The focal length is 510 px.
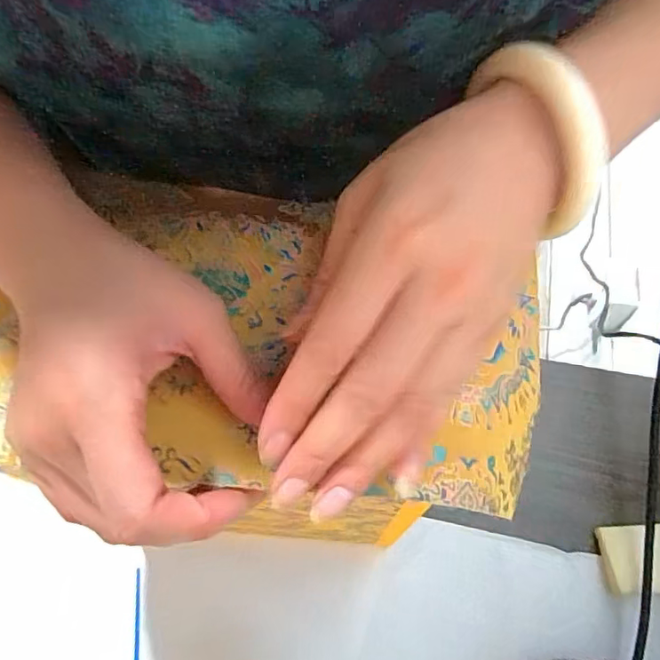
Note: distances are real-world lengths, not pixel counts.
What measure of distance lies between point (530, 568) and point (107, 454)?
0.382m

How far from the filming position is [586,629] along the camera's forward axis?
0.385 meters

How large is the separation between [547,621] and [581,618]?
0.083 ft

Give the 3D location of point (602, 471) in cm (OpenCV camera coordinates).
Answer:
(24.3, 12.6, 45.4)

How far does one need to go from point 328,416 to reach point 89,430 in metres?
0.077

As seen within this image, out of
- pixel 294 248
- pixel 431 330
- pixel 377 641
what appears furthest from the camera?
pixel 377 641

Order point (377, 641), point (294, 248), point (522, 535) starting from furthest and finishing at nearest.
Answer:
point (522, 535) → point (377, 641) → point (294, 248)

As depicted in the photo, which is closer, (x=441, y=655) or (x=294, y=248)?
(x=294, y=248)

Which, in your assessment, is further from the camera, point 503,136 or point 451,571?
point 451,571

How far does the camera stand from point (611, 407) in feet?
1.567

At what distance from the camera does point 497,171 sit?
18.4cm

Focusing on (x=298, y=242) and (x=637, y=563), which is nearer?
(x=298, y=242)

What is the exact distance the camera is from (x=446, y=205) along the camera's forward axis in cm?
17.1

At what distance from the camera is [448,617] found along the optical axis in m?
0.402

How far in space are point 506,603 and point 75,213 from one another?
0.411 meters

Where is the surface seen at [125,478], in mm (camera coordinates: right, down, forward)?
(-64, 46, 157)

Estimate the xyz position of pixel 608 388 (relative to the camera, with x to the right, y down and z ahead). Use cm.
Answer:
(26.4, 5.6, 48.5)

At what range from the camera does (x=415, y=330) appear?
0.560ft

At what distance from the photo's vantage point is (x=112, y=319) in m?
0.176

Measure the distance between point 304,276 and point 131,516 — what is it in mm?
135

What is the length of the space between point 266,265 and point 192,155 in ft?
0.220

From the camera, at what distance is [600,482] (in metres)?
0.449

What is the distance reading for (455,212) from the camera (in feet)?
0.567
